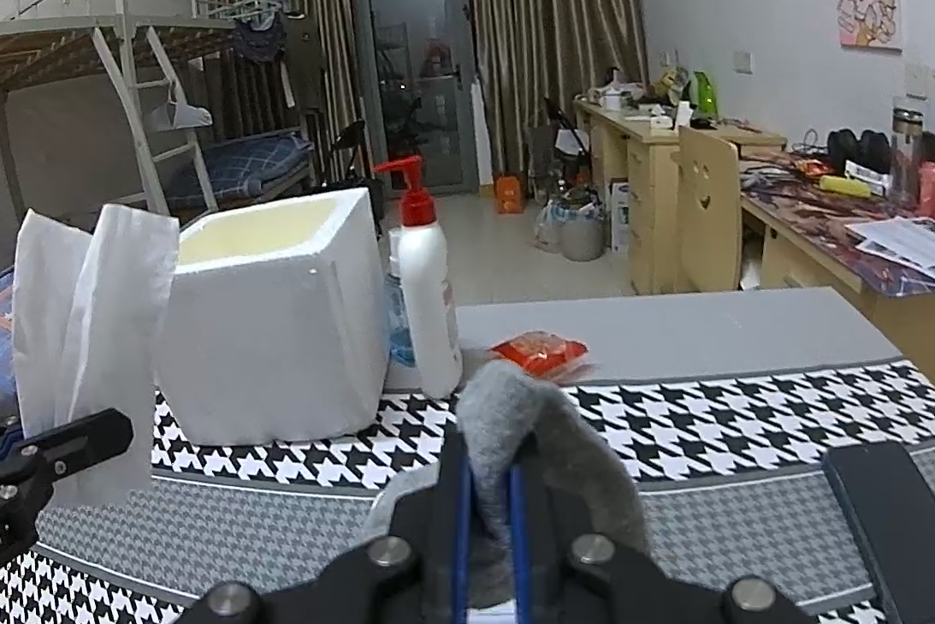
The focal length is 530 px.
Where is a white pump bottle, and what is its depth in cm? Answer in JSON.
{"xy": [424, 284], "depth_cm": 39.7}
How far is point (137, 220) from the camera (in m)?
0.17
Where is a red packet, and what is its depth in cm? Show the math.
Pixel: (539, 350)
Edges: (499, 343), (581, 366)
Span in the image = √((581 - 499)² + (366 - 343)²) = 85 px
Real span ≈ 7.7 cm
Distance from the camera = focal length · real span / span in the image = 530 · 7.7 / 85 = 48.0 cm
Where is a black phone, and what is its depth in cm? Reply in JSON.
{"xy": [900, 540], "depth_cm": 22.5}
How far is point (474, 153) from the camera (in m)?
3.91
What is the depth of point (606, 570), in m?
0.07
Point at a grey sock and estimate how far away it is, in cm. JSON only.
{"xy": [530, 417], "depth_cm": 10.8}
